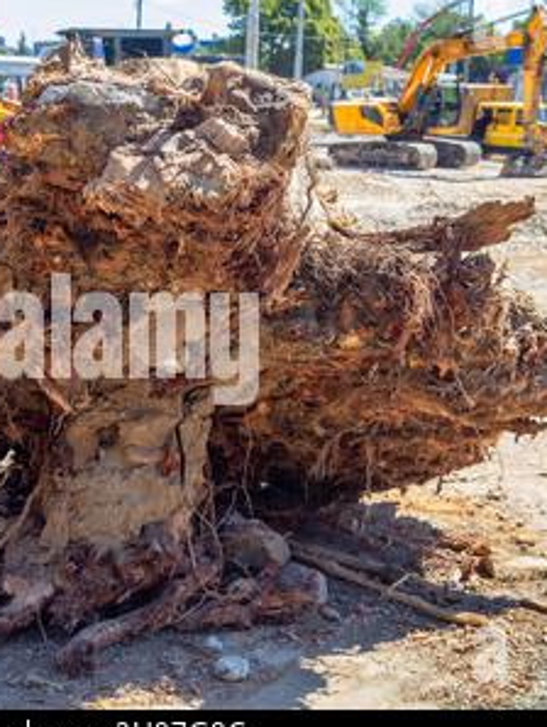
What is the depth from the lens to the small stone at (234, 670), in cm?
487.9
